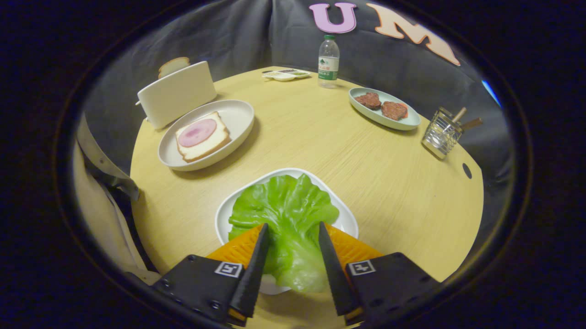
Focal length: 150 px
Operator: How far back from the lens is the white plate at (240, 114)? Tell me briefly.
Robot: Roughly 281 mm from the viewpoint.
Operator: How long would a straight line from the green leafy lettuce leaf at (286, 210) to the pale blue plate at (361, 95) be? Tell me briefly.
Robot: About 418 mm, straight-line.
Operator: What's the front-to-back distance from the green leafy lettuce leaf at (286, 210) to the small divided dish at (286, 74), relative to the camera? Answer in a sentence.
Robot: My estimate is 310 mm.
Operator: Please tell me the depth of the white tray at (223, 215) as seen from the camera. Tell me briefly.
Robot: Approximately 158 mm.
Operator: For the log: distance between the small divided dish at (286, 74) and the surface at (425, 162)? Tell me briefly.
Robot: Just about 557 mm.
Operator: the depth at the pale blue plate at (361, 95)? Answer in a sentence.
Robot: I'd estimate 360 mm.
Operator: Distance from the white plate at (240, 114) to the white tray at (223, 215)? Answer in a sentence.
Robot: I'd say 235 mm.
